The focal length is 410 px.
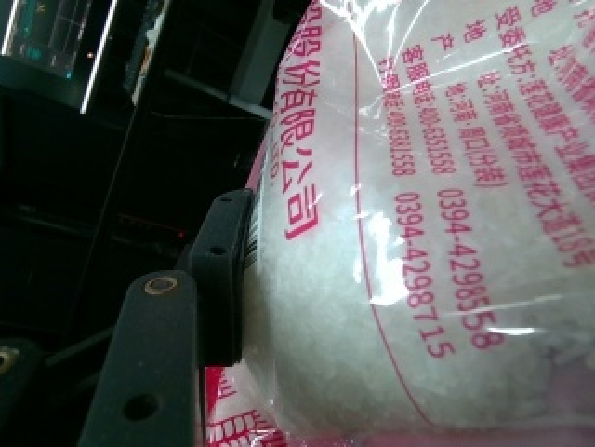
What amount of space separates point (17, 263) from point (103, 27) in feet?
2.84

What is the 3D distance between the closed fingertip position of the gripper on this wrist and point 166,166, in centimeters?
154.8

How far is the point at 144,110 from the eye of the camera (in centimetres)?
103.5

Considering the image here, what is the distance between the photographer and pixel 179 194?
161.8 centimetres

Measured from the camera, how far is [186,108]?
1.65m

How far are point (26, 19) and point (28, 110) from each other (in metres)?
0.30

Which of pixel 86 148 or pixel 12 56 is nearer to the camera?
pixel 12 56

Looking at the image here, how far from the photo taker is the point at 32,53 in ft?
4.37

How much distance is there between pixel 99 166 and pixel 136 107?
0.68 m

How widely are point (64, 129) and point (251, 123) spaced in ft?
2.36

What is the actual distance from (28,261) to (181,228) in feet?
1.80

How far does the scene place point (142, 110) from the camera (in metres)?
1.03

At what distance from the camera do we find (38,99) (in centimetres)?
139.6

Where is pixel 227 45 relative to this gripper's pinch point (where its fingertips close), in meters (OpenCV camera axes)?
(-0.301, -0.746, 1.573)

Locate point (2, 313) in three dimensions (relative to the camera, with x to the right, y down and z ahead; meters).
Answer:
(-1.046, 0.320, 1.411)

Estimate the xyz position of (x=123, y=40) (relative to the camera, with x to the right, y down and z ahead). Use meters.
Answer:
(-0.627, -0.661, 1.443)

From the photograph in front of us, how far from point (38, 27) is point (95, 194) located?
642mm

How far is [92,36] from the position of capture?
136.5 cm

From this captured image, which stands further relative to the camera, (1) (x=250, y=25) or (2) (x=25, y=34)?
(1) (x=250, y=25)

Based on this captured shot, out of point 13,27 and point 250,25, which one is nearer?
point 13,27

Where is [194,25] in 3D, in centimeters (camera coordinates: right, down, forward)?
(-41.9, -80.3, 162.7)

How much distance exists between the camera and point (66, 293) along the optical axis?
1.47 meters

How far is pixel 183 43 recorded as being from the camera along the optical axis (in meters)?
1.63
